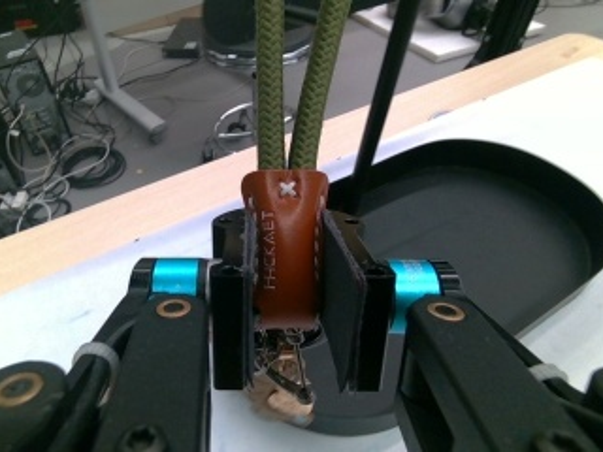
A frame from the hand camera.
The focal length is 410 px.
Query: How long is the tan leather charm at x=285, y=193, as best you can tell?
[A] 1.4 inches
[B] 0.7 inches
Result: A
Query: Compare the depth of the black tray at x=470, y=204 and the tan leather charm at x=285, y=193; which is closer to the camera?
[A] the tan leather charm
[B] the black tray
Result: A
